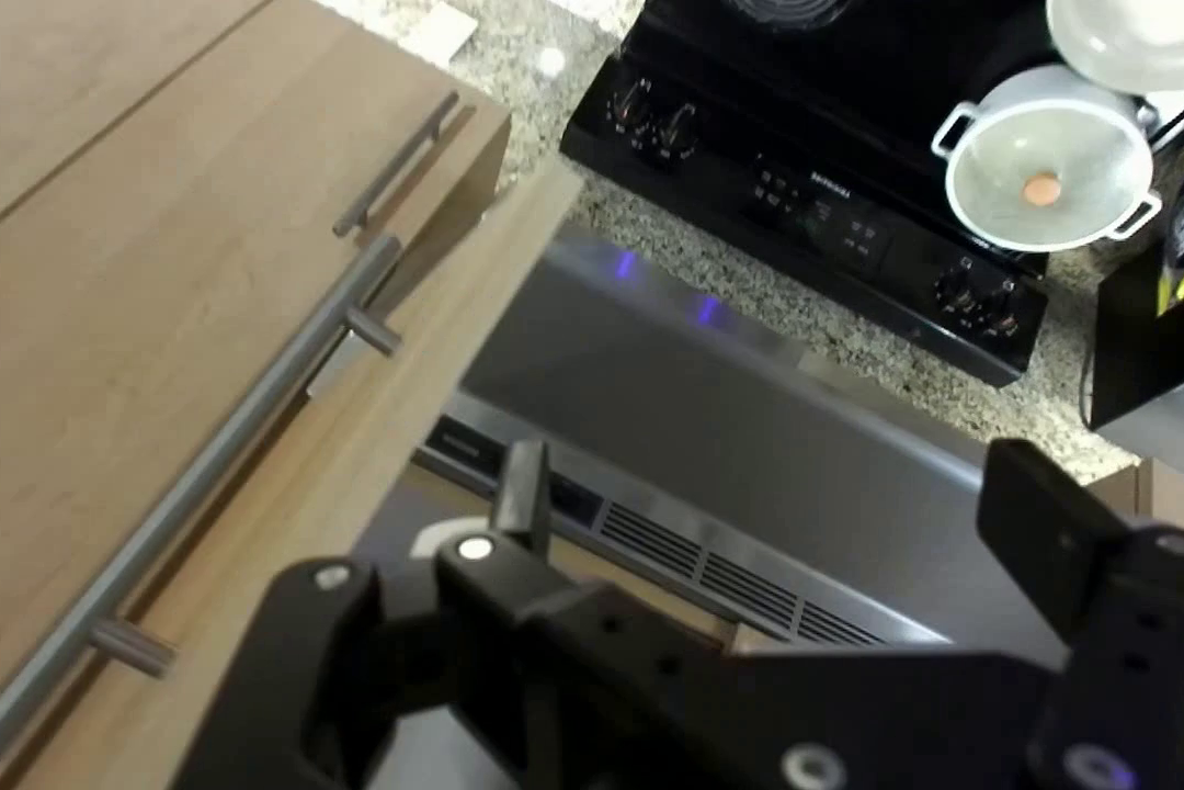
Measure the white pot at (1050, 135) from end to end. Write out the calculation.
Real span ≈ 25.1 cm
Opposite edges: (1017, 75), (1072, 247)
Span in pixels = √((1072 − 1017)² + (247 − 75)²) = 181 px
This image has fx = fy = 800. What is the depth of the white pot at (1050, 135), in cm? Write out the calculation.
Depth = focal length × real span ÷ span in pixels = 800 × 25.1 ÷ 181 = 110.9 cm
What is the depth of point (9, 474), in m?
0.522
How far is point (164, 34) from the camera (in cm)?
74.0
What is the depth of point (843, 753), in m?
0.071
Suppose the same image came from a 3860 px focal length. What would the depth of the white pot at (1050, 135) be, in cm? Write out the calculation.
Depth = focal length × real span ÷ span in pixels = 3860 × 25.1 ÷ 181 = 535.3 cm
